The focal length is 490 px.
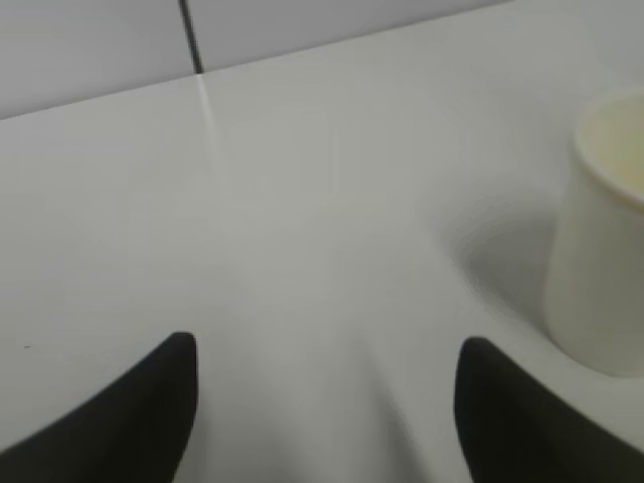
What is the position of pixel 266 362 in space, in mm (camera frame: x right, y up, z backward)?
(-23, -56, -202)

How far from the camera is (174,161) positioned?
0.32 meters

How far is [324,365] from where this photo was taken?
0.20m

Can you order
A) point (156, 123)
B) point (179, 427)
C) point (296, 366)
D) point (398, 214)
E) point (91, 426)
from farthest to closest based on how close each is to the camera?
point (156, 123)
point (398, 214)
point (296, 366)
point (179, 427)
point (91, 426)

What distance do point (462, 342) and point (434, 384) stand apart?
0.02m

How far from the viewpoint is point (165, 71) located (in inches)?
16.36

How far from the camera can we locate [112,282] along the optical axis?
24.0cm

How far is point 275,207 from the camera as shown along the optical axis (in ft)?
0.91

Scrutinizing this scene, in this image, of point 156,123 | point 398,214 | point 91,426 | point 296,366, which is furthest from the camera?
point 156,123

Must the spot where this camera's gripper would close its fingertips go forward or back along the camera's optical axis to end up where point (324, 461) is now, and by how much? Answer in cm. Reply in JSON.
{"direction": "forward", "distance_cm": 5.1}

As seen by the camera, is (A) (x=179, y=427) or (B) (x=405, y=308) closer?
(A) (x=179, y=427)

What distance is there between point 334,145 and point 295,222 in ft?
0.26

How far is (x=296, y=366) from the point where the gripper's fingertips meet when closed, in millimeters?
84

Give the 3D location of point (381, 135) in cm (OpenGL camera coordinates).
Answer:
(4.0, 5.9, -32.7)

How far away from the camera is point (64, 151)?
331mm

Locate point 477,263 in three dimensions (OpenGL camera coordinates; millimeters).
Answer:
(75, -18, -238)

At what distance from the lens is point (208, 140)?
1.092 ft

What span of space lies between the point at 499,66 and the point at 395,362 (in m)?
0.29

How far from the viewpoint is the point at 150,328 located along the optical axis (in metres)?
0.22

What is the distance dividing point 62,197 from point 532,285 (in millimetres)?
259

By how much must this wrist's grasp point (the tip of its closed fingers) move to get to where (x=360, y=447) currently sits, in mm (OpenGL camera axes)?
(11, -46, -54)

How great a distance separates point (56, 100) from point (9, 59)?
0.134 feet

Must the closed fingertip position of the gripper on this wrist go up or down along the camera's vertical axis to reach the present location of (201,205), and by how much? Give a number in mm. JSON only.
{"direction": "up", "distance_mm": 43}

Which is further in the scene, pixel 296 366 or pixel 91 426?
pixel 296 366

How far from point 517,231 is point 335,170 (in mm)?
109

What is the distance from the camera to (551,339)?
8.05 inches
